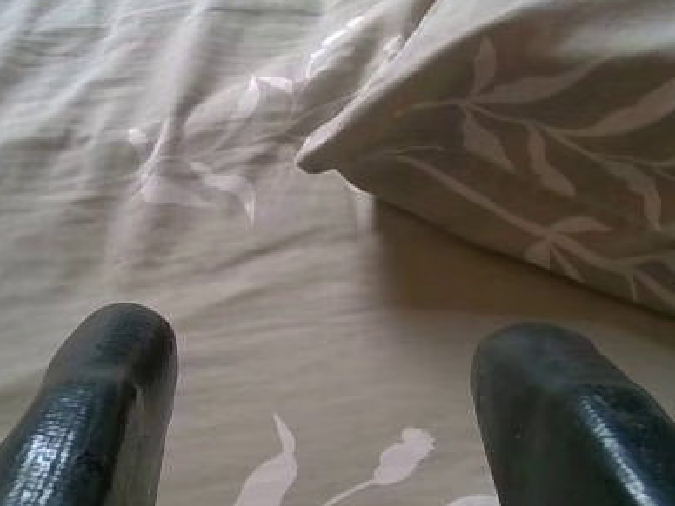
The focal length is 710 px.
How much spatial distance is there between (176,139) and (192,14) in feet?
0.361

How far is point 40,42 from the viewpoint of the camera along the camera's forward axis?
435 millimetres

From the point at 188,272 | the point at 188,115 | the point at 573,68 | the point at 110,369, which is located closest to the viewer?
the point at 110,369

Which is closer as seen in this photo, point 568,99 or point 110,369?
point 110,369

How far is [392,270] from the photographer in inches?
13.58

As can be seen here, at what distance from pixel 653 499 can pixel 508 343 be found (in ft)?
0.118

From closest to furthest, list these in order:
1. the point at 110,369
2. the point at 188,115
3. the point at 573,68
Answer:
the point at 110,369 → the point at 573,68 → the point at 188,115

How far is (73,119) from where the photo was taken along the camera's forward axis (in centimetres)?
39.6

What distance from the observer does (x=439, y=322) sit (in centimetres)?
32.9

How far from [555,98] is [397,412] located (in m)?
0.148

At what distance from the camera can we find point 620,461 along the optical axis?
6.6 centimetres

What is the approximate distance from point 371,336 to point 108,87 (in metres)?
0.222

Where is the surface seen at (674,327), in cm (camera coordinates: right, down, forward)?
(15.4, 3.5, 33.1)

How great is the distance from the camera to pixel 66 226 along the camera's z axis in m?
0.354

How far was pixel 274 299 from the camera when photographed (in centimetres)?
33.4

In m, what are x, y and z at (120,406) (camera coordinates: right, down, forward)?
(-0.022, 0.016, 0.068)

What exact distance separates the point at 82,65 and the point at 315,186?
0.568ft

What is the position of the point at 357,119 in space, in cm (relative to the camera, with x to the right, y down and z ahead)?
(0.8, -5.9, 31.9)

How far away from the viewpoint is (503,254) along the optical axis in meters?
0.349

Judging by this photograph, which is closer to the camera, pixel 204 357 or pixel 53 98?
pixel 204 357

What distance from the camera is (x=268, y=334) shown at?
12.74 inches

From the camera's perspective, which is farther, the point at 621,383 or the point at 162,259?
the point at 162,259

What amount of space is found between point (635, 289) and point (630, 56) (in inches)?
4.12
